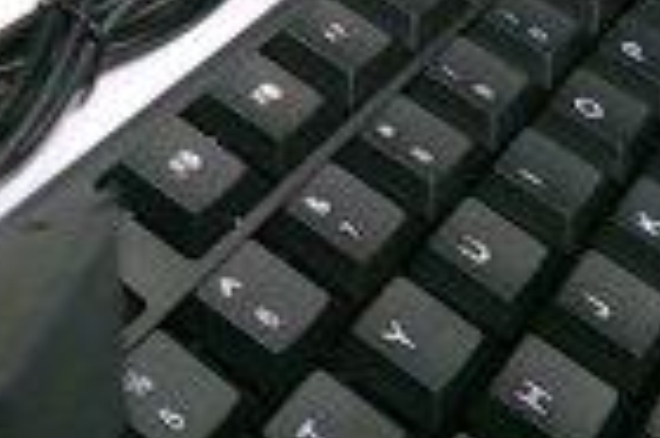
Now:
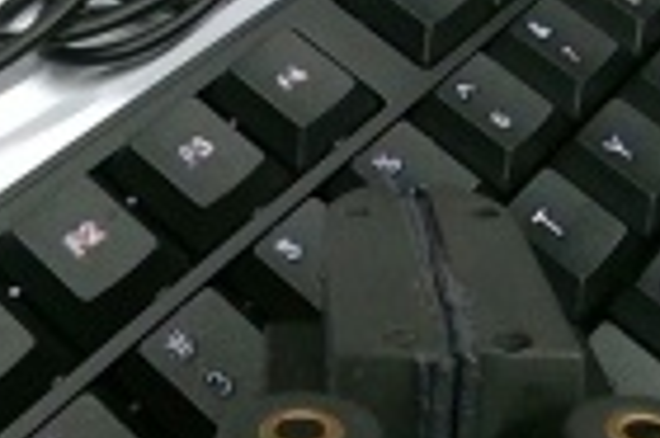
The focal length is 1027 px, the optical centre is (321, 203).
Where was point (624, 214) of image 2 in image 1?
[403, 414]
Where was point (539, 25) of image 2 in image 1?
[318, 200]
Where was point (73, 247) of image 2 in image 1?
out of view
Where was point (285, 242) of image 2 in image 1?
out of view
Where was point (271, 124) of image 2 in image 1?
hidden
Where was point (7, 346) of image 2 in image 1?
out of view
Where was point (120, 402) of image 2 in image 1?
out of view
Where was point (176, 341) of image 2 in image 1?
out of view
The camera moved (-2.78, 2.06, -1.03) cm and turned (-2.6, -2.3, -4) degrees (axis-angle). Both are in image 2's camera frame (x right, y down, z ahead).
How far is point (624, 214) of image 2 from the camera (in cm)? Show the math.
Match in image 1: (403, 414)
Lens distortion: small
Corrected for the turn = (403, 414) rotated by (2.6, 2.3, 4) degrees = (430, 373)
Shift in x = 430 - 624 = -194 px
Pixels from centre = 430 - 321 = 109 px
Depth = (focal length × move right - pixels from centre × move ahead) / shift = (1027 × (-2.78) - 109 × (-1.03)) / (-194) = (-2855.06 - (-112.27)) / (-194) = -2742.79 / (-194) = 14.1 cm
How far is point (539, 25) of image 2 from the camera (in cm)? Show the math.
Match in image 1: (318, 200)
Lens distortion: small
Corrected for the turn = (318, 200) rotated by (2.6, 2.3, 4) degrees = (361, 155)
Shift in x = 361 - 539 = -178 px
Pixels from centre = 361 - 321 = 40 px
Depth = (focal length × move right - pixels from centre × move ahead) / shift = (1027 × (-2.78) - 40 × (-1.03)) / (-178) = (-2855.06 - (-41.2)) / (-178) = -2813.86 / (-178) = 15.8 cm
